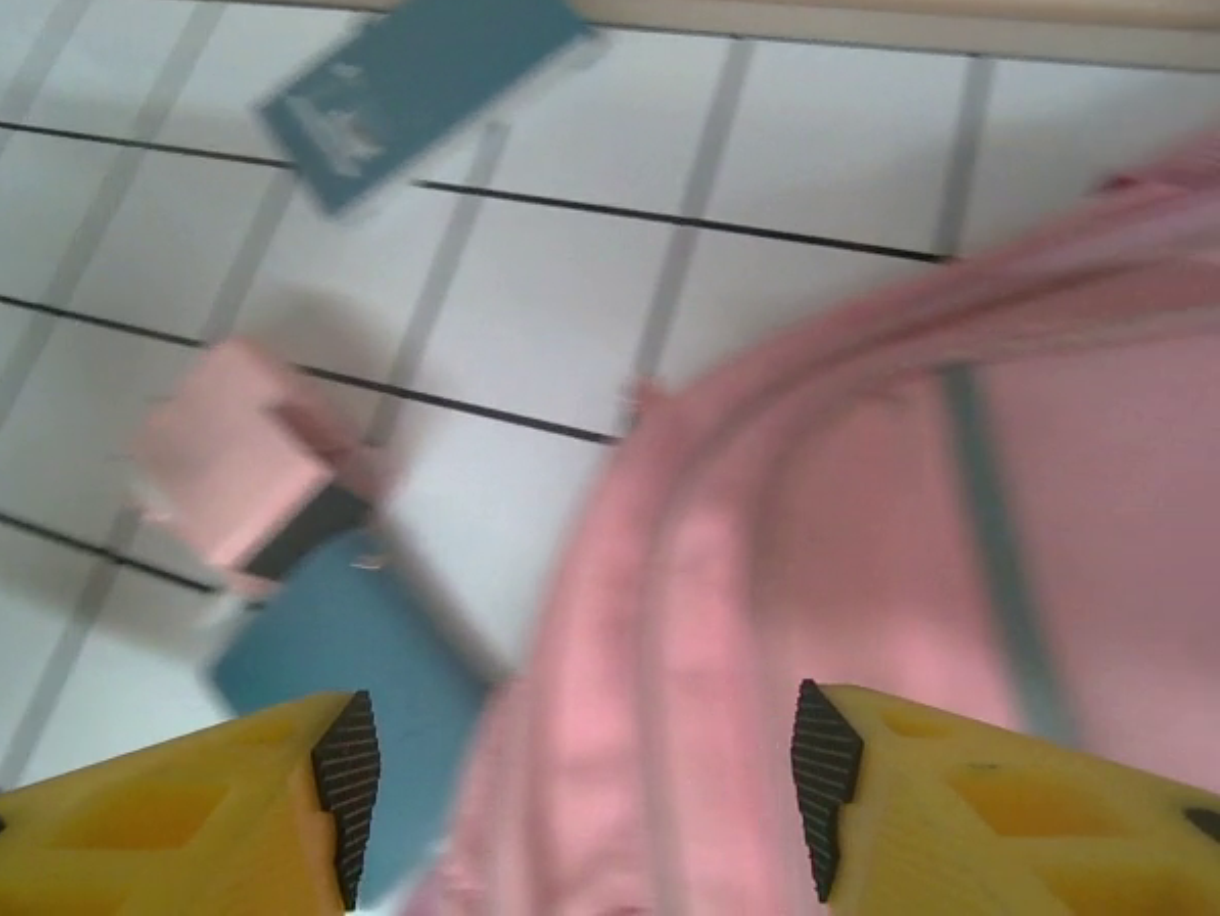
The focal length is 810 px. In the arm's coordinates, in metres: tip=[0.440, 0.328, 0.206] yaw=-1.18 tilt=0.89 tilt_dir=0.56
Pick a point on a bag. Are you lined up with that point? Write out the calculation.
Bag: at (836, 526)
Spot straight below the gripper: (686, 756)
Error right in the image ≈ 0.047 m
Error up in the image ≈ 0.063 m
Image right, in the arm's axes = (cos(yaw), sin(yaw)) = (cos(-1.18), sin(-1.18)) = (0.381, -0.925)
Image up, in the arm's axes = (-sin(yaw), cos(yaw)) = (0.925, 0.381)
Move = error right × image right + error up × image up = 0.047 × (0.381, -0.925) + 0.063 × (0.925, 0.381) = (0.076, -0.019) m
New position = tip + move = (0.440, 0.328) + (0.076, -0.019) = (0.516, 0.309) m
Length of the move = √(0.076² + (-0.019)²) = 0.078 m
Lined up (within 0.02 m)? 0.078 ≥ 0.02, so no
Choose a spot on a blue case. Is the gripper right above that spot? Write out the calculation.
Blue case: at (487, 25)
Spot straight below the gripper: (686, 756)
Error right in the image ≈ -0.072 m
Error up in the image ≈ 0.322 m
Image right, in the arm's axes = (cos(yaw), sin(yaw)) = (cos(-1.18), sin(-1.18)) = (0.381, -0.925)
Image up, in the arm's axes = (-sin(yaw), cos(yaw)) = (0.925, 0.381)
Move = error right × image right + error up × image up = -0.072 × (0.381, -0.925) + 0.322 × (0.925, 0.381) = (0.270, 0.189) m
New position = tip + move = (0.440, 0.328) + (0.270, 0.189) = (0.710, 0.517) m
Length of the move = √(0.270² + 0.189²) = 0.330 m
Lined up (within 0.02 m)? 0.330 ≥ 0.02, so no
